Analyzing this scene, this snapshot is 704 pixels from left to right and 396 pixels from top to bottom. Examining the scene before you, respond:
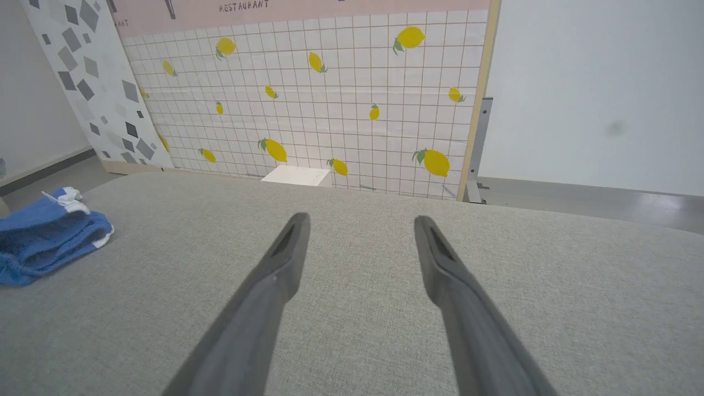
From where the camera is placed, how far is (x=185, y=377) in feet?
0.166

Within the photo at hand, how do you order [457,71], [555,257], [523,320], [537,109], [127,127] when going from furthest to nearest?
[127,127]
[537,109]
[457,71]
[555,257]
[523,320]

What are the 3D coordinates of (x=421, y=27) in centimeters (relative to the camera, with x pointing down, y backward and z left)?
(-43.9, -69.9, -18.1)

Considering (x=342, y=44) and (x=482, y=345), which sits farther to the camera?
(x=342, y=44)

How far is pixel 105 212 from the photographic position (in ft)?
1.391

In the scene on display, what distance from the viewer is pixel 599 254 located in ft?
0.955

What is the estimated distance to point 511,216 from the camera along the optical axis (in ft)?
1.190

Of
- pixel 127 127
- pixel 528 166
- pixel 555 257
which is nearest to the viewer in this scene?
pixel 555 257

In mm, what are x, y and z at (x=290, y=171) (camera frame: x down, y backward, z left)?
(-92, -1024, 231)

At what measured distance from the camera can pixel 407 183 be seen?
0.939 metres

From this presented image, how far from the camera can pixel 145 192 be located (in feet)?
1.568

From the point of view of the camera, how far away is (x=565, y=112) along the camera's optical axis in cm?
85.0

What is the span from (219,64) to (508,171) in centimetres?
109.3

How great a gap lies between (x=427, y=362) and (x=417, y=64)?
0.740 meters

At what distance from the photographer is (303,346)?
0.708 ft

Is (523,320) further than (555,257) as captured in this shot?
No

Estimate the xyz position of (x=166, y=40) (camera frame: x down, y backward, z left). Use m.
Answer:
(-0.545, -0.926, 0.645)

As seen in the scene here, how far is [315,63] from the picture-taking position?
82.5 cm

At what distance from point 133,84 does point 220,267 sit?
1.190 meters

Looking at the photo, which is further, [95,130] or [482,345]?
[95,130]

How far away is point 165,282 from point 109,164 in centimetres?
160.3

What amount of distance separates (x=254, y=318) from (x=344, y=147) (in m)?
0.900

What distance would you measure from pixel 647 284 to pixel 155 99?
144.7 cm
